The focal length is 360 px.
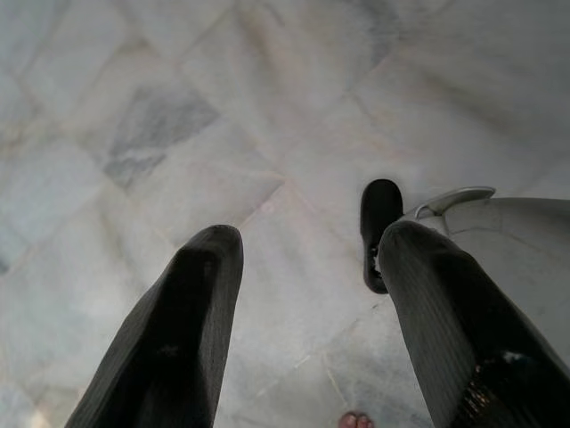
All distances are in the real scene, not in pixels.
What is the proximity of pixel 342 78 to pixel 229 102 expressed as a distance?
0.22m

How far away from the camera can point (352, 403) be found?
2.187 ft

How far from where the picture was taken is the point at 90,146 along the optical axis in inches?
29.66

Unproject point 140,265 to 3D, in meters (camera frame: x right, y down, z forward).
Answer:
(-0.301, 0.101, 0.732)

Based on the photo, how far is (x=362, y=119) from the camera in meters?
0.65

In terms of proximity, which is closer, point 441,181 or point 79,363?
point 441,181

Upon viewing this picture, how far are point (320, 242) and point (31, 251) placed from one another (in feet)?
2.05

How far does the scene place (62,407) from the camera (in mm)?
769

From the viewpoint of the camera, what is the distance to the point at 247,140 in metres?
0.69

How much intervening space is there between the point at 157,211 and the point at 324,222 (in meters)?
0.34

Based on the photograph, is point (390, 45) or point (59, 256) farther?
point (59, 256)

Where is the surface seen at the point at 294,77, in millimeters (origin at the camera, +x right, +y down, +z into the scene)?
(10, -256, 672)

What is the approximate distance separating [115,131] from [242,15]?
345 mm

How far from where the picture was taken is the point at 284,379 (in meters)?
0.69

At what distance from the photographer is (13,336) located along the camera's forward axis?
2.583 feet

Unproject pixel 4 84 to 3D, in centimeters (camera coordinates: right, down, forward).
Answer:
(-65.1, -30.0, 82.3)

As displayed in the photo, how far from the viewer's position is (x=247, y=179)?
69.1cm

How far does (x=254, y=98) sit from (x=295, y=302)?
393mm

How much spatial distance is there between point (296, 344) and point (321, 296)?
105 millimetres

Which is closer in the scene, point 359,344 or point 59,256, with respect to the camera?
point 359,344

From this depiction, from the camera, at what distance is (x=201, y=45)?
70.4cm
